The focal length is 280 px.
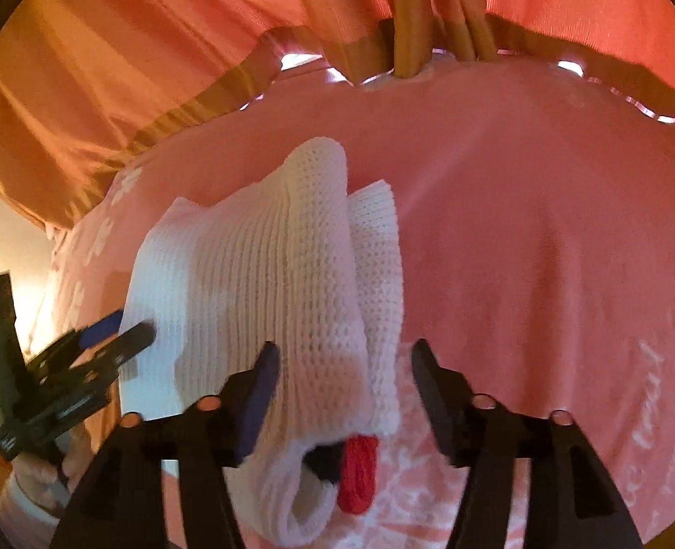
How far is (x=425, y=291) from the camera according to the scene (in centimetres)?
20.9

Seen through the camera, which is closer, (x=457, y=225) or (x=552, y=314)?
(x=552, y=314)

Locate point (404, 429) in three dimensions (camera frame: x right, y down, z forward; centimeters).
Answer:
(4.6, 10.9, 17.3)

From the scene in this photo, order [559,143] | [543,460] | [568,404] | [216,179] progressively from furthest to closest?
[216,179], [559,143], [568,404], [543,460]

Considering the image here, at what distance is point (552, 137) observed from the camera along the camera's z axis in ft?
0.726

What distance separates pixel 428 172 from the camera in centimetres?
25.1

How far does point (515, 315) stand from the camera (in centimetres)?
18.1

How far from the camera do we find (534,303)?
17.8 cm

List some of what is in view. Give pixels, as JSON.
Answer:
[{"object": "white sleeve", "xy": [23, 521]}]

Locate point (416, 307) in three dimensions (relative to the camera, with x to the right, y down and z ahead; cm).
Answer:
(6.0, 2.5, 20.6)

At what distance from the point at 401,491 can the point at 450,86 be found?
1.439 feet

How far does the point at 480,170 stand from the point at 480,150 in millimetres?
30

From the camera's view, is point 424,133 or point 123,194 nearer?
point 424,133

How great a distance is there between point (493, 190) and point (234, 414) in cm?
26.0

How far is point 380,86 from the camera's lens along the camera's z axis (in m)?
0.327

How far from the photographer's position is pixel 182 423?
0.215ft

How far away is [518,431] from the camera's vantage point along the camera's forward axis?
2.33 inches

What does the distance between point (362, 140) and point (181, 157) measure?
315 millimetres
